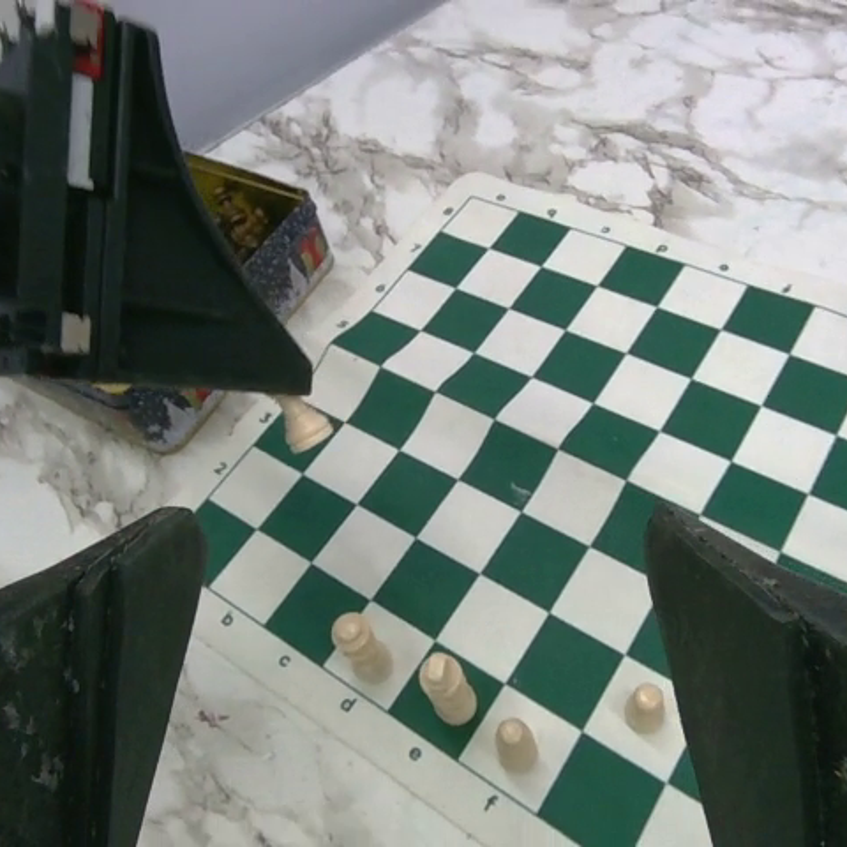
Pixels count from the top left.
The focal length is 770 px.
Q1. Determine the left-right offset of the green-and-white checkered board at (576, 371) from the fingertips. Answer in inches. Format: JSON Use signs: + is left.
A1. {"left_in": -2.9}

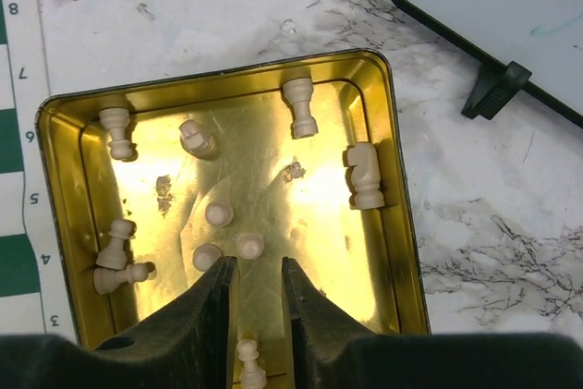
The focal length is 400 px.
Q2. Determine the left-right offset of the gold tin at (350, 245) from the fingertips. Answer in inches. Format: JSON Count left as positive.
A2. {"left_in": -2.1}

